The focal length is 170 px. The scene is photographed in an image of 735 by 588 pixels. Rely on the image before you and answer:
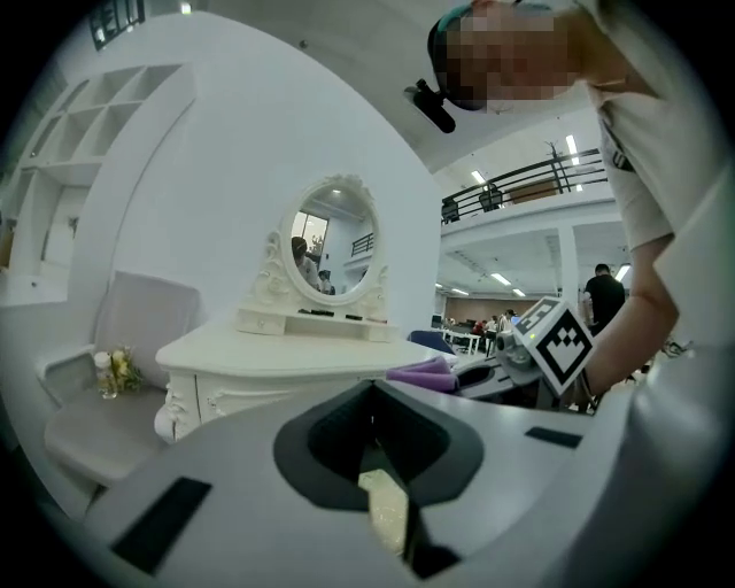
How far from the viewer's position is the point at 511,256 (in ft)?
10.212

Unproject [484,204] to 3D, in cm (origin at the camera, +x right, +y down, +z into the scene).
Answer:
(219.8, -167.2, 271.2)

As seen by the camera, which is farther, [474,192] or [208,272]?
[474,192]

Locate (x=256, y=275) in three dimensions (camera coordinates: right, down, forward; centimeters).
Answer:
(-47.4, -7.7, 66.5)

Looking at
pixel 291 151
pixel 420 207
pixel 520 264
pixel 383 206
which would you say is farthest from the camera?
pixel 520 264

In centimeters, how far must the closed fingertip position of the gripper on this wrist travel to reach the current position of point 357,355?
47.5

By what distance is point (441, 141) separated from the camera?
2752 millimetres

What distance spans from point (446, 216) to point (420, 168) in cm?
245.8

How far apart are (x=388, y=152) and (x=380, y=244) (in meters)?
0.797

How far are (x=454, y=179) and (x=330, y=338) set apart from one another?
4.508m

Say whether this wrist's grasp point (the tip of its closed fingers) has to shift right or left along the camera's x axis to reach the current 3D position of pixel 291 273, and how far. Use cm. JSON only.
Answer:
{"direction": "left", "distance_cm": 33.9}

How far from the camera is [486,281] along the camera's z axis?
175.35 inches

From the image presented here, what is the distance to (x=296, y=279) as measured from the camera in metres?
0.723

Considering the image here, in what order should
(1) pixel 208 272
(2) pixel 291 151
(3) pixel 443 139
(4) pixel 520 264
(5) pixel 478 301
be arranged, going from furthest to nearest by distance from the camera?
(5) pixel 478 301 → (4) pixel 520 264 → (3) pixel 443 139 → (2) pixel 291 151 → (1) pixel 208 272

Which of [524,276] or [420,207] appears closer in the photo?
[420,207]

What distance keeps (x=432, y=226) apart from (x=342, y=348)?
1.177 meters

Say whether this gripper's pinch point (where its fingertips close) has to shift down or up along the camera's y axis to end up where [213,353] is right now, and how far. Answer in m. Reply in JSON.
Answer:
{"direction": "down", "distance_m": 0.088}

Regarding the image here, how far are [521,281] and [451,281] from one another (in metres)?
2.141

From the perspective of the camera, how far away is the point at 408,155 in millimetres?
1224

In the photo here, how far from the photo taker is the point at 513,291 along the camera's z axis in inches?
172.76

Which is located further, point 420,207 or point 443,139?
point 443,139

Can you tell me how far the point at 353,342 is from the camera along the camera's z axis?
71.2 cm

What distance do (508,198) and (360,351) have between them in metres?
3.619

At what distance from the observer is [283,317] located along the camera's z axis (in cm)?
61.5

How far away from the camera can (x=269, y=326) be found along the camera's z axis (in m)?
0.582

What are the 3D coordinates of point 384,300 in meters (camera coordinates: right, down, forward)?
(0.092, 0.040, 0.964)

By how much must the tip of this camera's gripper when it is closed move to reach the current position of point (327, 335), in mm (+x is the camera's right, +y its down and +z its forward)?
(-188, 140, 648)
